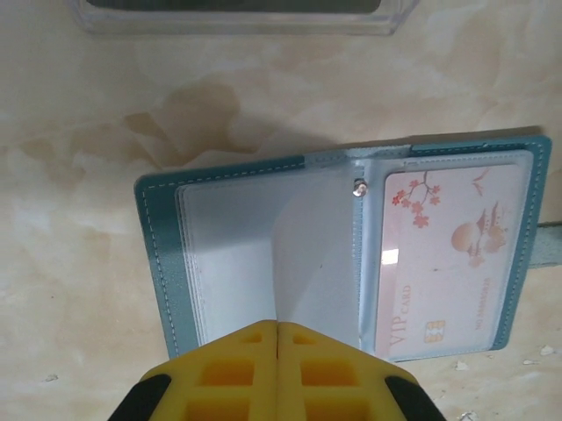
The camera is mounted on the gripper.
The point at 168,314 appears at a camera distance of 0.146 m.
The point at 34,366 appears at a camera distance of 0.149 m.
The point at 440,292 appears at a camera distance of 0.148 m.
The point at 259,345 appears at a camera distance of 0.076 m.
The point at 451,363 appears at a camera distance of 0.177 m.
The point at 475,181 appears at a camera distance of 0.133 m.
